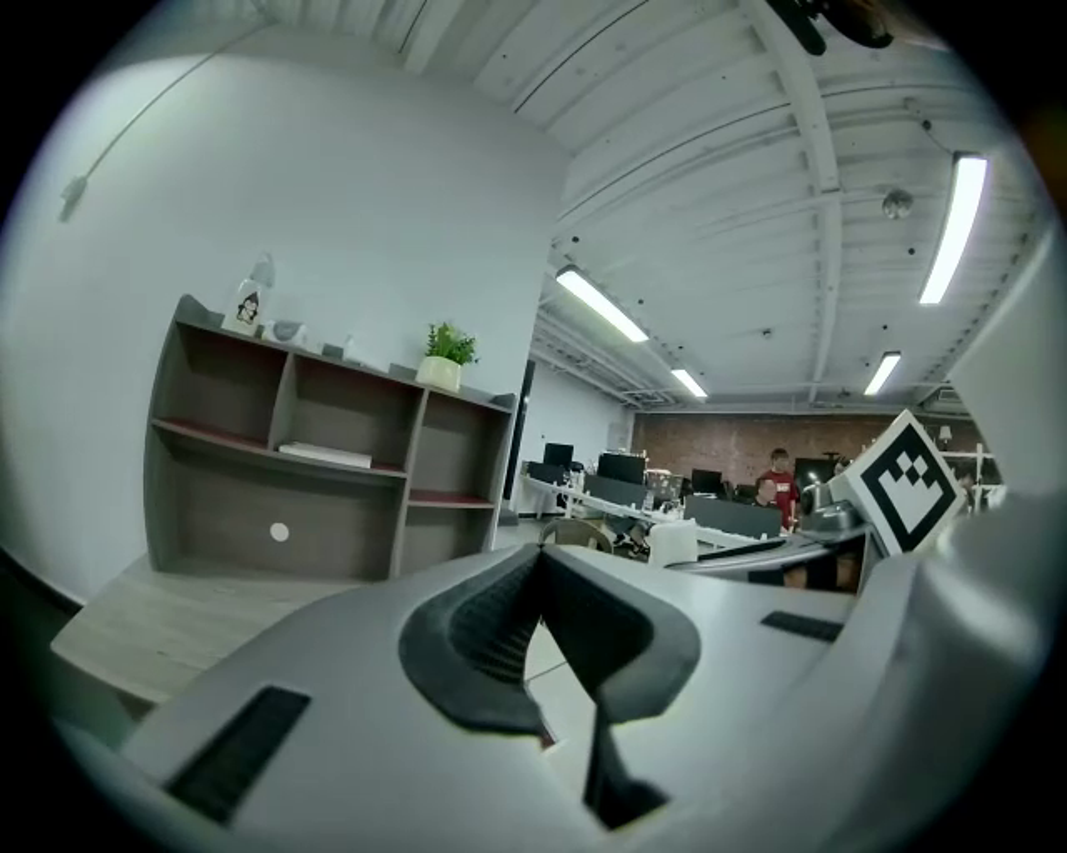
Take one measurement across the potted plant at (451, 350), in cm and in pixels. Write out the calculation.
Physical span ≈ 14.9 cm
Edges: (441, 387), (457, 329)
Span in the image = √((457 - 441)² + (387 - 329)²) = 60 px
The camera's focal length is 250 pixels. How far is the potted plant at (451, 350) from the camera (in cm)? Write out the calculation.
Depth = focal length · physical span / span in the image = 250 · 14.9 / 60 = 62.1 cm
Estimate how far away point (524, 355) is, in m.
0.890
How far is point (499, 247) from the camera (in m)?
0.802
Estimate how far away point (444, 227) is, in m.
0.669
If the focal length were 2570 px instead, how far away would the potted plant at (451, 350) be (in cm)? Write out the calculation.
Depth = focal length · physical span / span in the image = 2570 · 14.9 / 60 = 638.2 cm
